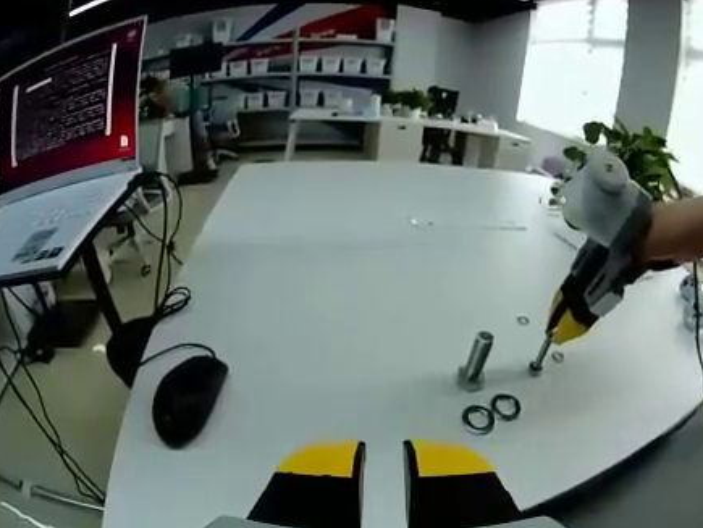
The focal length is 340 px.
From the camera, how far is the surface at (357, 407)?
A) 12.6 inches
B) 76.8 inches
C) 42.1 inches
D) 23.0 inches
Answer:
A)
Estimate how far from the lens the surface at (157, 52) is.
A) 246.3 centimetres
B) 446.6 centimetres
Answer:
B)
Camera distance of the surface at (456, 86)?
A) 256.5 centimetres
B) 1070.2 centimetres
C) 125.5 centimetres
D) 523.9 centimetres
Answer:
D)
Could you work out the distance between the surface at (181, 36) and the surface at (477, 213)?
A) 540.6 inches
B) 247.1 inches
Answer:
B)
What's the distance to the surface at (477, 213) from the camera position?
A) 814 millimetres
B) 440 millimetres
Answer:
A)
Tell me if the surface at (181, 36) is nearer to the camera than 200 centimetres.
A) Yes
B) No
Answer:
B)
